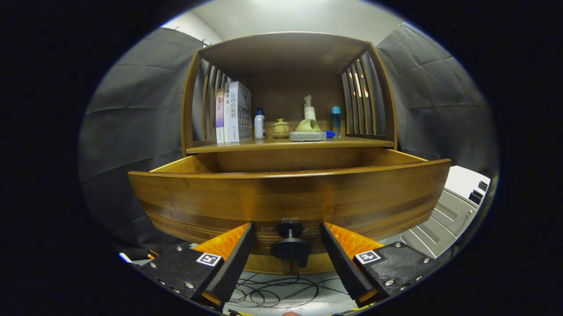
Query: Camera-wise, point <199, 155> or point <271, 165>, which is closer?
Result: point <199, 155>
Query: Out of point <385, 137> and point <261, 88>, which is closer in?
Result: point <385, 137>
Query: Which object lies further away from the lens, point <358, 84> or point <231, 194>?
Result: point <358, 84>
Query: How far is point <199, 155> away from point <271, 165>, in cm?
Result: 21.8
